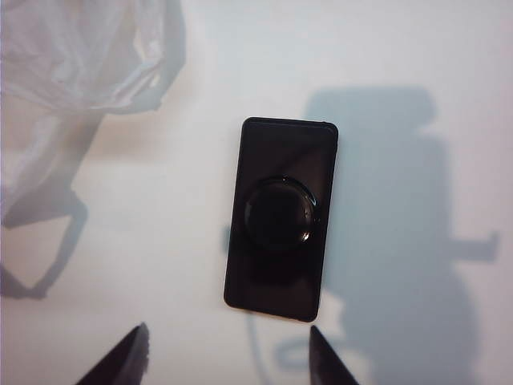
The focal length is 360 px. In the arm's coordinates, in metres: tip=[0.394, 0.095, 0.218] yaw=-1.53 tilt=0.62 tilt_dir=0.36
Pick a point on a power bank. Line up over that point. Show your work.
Power bank: at (280, 217)
Where the gripper would land: (302, 252)
Error right in the picture ≈ -0.015 m
Error up in the picture ≈ 0.024 m
Picture right, in the arm's axes = (cos(yaw), sin(yaw)) = (cos(-1.53), sin(-1.53)) = (0.041, -0.999)
Picture up, in the arm's axes = (-sin(yaw), cos(yaw)) = (0.999, 0.041)
Move = error right * picture right + error up * picture up = -0.015 * (0.041, -0.999) + 0.024 * (0.999, 0.041) = (0.023, 0.016) m
New position = tip + move = (0.394, 0.095) + (0.023, 0.016) = (0.417, 0.111) m
Distance to move = sqrt(0.023^2 + 0.016^2) = 0.028 m
Lined up already (within 0.02 m)? 0.028 >= 0.02, so no
